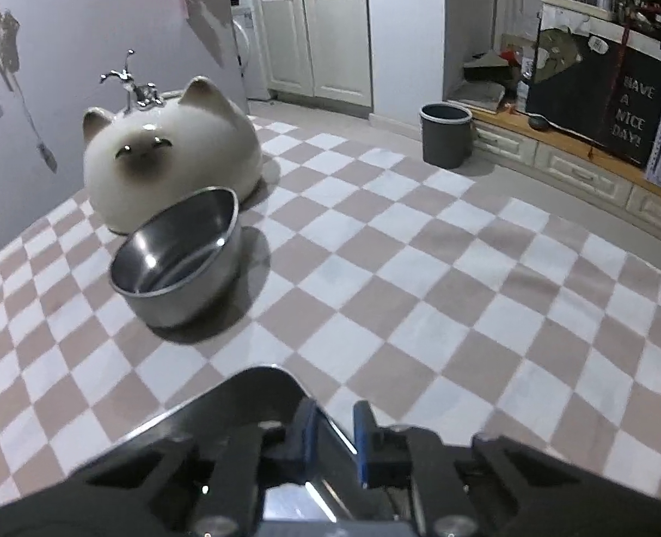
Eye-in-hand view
Measured from the camera, the farther of the spot at <562, 262> and the spot at <552, 23> is the spot at <552, 23>.
The estimated depth of the spot at <219, 305> from the camera is 0.28 m.
The spot at <557, 106> is at a depth of 1.51 m.
